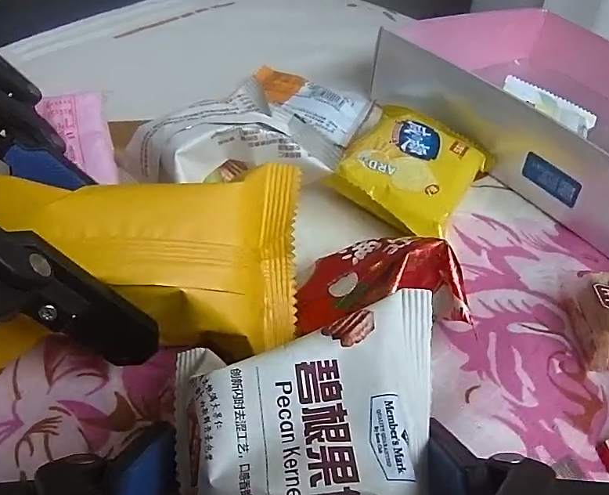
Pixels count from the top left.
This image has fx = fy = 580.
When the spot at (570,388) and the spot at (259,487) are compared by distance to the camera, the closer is the spot at (259,487).
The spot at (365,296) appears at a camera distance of 7.1 inches.
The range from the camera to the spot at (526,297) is 8.9 inches.
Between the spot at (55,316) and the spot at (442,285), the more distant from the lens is the spot at (442,285).
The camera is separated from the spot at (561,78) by 16.1 inches.
